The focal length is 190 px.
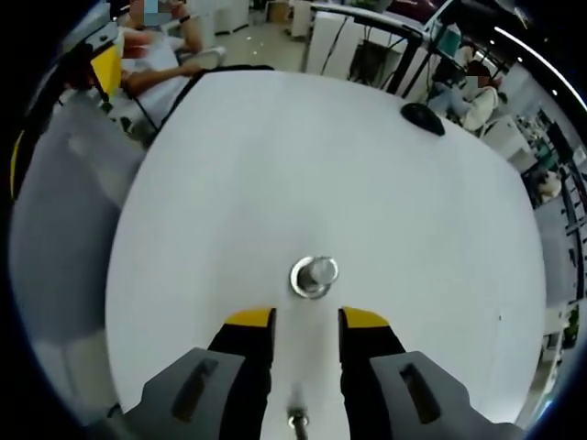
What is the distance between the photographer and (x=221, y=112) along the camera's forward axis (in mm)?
241

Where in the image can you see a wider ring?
[298, 280]

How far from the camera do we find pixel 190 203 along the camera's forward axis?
0.183m

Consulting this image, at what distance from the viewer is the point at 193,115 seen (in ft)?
0.772

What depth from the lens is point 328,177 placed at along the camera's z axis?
0.214 meters

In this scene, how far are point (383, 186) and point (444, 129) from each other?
0.257 m

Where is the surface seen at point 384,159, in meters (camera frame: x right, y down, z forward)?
(0.115, -0.087, 0.238)

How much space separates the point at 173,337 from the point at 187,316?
2.9 cm

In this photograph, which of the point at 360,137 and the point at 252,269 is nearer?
the point at 252,269

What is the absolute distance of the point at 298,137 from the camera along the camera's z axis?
0.232 metres

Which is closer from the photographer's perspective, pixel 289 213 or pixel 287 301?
pixel 287 301

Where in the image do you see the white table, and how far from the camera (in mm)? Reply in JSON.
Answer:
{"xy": [276, 165], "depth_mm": 212}

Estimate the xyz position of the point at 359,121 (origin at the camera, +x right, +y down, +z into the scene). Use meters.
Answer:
(0.091, -0.159, 0.263)

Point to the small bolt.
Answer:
(295, 423)

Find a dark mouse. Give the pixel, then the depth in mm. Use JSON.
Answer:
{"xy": [424, 118], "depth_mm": 278}

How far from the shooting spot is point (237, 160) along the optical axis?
20.9cm

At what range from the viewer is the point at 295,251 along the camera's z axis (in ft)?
0.586

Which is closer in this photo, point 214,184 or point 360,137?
point 214,184

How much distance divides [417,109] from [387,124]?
0.094 metres

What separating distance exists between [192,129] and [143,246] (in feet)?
0.562

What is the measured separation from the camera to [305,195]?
201 millimetres
